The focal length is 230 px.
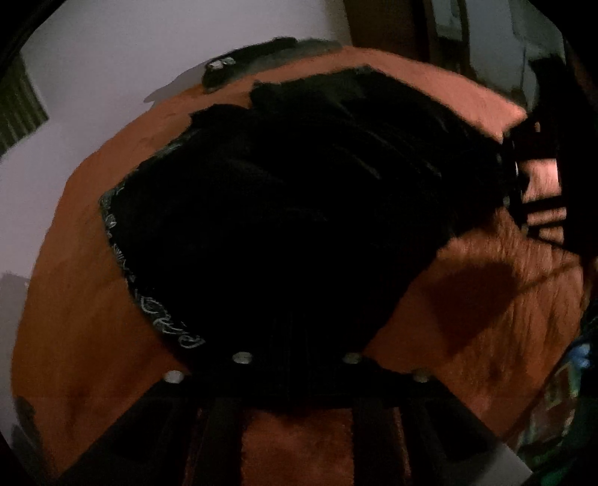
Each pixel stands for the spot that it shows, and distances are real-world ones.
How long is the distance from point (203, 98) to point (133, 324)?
0.647 meters

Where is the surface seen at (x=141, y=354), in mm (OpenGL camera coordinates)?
(-119, -77, -131)

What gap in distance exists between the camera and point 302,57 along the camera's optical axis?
57.5 centimetres

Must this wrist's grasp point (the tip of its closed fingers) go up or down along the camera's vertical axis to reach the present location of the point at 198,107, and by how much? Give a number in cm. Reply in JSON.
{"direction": "up", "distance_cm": 41.2}

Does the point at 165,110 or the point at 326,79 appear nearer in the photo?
the point at 326,79

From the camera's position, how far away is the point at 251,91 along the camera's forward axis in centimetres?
38.3

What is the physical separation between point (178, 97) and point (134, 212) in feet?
2.686

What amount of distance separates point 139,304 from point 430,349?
0.709 ft

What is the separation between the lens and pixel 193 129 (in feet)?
1.169

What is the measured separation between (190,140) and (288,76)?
12.46 inches

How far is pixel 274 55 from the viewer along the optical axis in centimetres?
56.9

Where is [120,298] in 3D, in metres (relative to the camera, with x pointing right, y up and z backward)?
(-0.170, -0.044, -0.168)

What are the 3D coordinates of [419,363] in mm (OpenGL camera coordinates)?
(66, -61, -102)

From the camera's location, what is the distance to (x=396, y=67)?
0.374 metres

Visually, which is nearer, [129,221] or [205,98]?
[129,221]

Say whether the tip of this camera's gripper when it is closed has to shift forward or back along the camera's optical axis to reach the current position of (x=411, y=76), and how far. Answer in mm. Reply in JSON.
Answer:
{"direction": "forward", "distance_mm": 196}

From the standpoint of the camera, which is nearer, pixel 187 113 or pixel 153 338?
pixel 153 338

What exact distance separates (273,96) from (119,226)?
0.324 meters

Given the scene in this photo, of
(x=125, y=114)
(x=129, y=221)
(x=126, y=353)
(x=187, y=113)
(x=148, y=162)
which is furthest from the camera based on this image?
(x=125, y=114)

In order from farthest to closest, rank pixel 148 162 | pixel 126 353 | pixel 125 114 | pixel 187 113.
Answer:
pixel 125 114 → pixel 187 113 → pixel 148 162 → pixel 126 353

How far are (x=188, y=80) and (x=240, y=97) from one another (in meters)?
0.838

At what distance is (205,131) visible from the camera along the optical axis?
1.053 ft

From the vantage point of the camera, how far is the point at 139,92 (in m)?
0.758

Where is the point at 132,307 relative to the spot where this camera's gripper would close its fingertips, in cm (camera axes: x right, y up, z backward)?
(-14.4, -1.3, -2.7)

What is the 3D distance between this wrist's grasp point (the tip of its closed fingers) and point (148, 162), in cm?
37.7

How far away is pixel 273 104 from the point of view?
1.034ft

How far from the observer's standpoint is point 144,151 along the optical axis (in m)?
0.397
